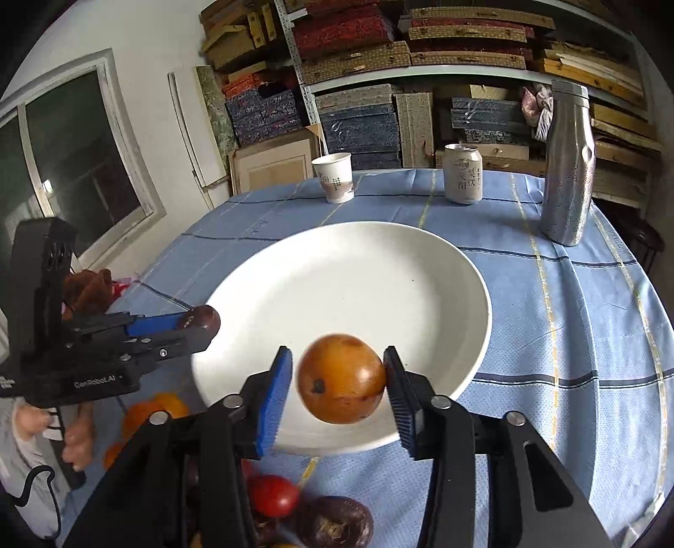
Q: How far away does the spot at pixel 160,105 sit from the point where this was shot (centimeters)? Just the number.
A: 91
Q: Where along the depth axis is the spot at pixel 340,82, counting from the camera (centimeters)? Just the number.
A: 97
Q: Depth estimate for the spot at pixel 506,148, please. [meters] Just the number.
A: 0.87
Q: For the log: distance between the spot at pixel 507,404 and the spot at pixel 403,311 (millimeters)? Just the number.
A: 118
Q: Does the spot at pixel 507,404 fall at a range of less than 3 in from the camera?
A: Nope.
